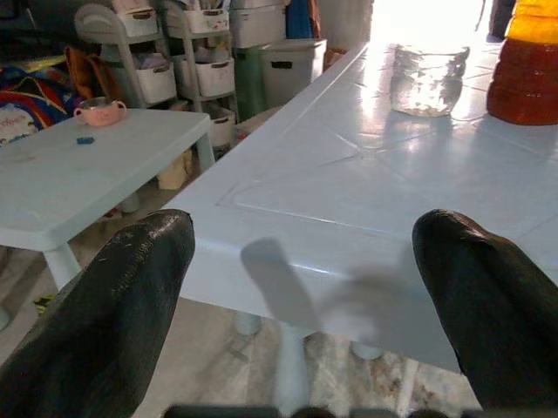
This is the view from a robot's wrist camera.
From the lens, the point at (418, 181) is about 22 cm away.
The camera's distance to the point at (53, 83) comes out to 133 cm.
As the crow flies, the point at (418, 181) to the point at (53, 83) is 153 cm.
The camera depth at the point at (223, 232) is 17 cm.
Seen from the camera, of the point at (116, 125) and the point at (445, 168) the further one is the point at (116, 125).
